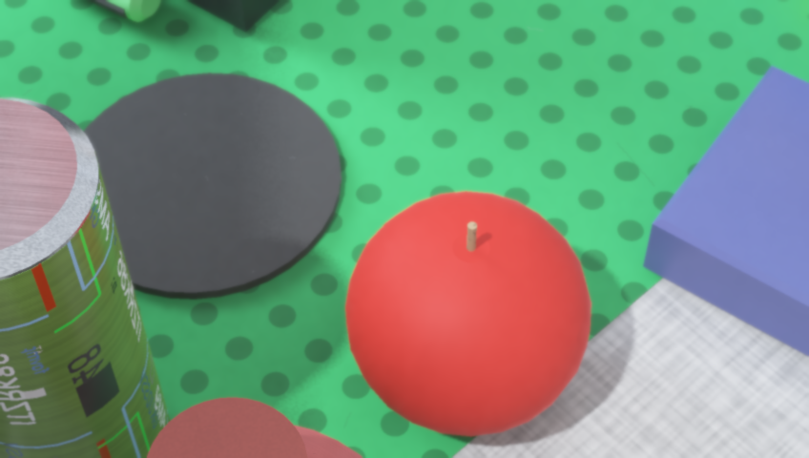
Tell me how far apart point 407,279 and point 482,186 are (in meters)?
0.103

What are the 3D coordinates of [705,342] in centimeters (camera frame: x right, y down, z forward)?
(9.4, 3.5, 45.7)

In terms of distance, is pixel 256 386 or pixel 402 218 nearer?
pixel 402 218

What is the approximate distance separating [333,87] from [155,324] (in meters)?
0.113

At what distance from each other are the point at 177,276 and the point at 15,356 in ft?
0.428

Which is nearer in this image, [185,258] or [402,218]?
[402,218]

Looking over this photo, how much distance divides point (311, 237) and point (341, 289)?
0.068 feet

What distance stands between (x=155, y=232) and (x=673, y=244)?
0.166 metres

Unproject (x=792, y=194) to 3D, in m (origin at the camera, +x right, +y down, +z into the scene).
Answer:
(0.121, -0.011, 0.456)

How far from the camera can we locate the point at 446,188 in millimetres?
493

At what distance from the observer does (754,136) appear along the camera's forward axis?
0.470 metres

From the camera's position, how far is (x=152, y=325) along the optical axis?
462 millimetres

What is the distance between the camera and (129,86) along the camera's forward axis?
0.521 m

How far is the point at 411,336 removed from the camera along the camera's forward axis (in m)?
0.394

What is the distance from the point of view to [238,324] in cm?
46.2

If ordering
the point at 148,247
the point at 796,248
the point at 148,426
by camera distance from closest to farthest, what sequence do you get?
the point at 148,426 < the point at 796,248 < the point at 148,247

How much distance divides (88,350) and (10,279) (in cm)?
4.1

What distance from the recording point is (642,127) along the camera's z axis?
50.8 centimetres

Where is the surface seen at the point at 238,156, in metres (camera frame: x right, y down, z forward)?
(-0.056, -0.024, 0.497)

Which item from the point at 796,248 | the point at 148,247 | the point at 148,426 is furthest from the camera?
the point at 148,247

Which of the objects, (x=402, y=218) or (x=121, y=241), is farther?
(x=121, y=241)

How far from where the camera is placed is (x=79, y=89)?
1.708 feet

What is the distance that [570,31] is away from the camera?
1.757 feet
